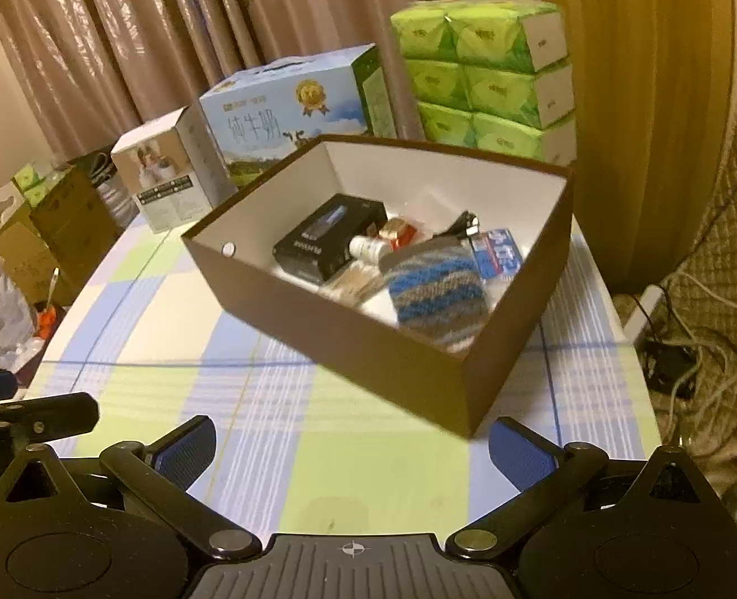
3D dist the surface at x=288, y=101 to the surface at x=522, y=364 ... 47.4 centimetres.
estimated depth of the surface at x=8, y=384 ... 18.9 centimetres.
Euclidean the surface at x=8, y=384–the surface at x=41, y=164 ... 147.0 centimetres.
